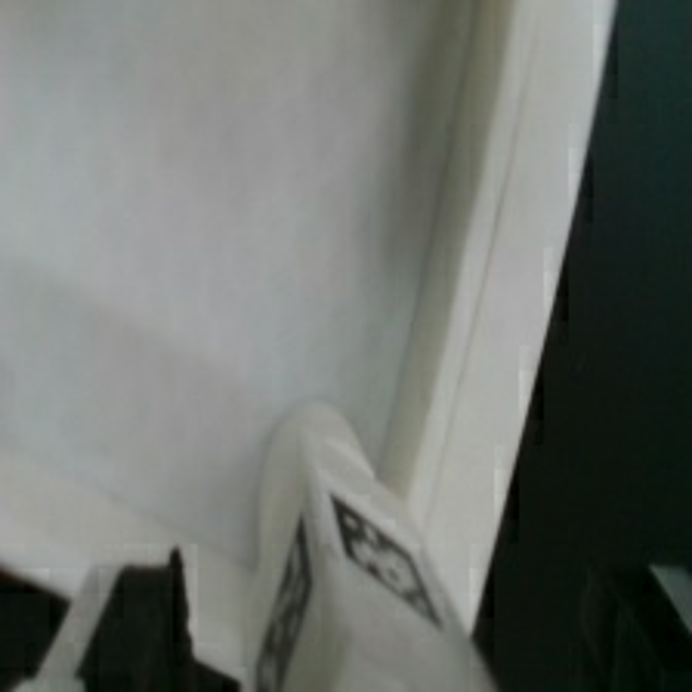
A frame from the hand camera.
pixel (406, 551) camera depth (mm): 102
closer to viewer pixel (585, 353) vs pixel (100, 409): pixel (100, 409)
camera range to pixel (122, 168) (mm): 136
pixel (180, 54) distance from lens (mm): 136
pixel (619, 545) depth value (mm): 181
